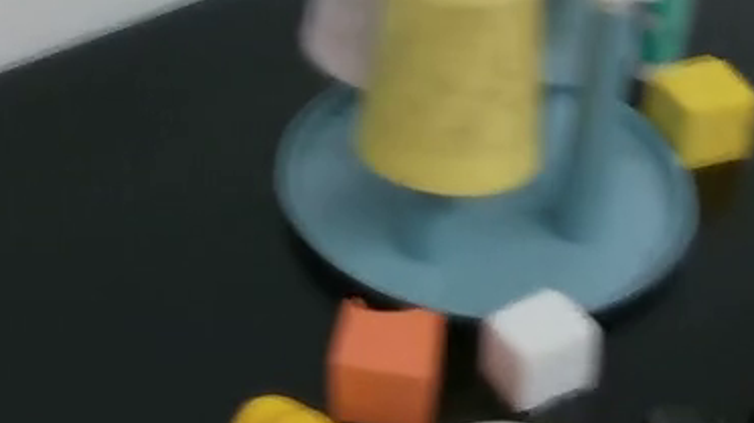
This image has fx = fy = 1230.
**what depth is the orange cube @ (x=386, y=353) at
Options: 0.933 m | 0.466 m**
0.466 m

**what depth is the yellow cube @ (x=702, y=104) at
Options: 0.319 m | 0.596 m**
0.596 m

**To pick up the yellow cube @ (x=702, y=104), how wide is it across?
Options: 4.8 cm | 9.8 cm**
4.8 cm

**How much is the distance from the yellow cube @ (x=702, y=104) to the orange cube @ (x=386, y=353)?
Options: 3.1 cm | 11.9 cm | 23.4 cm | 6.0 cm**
23.4 cm

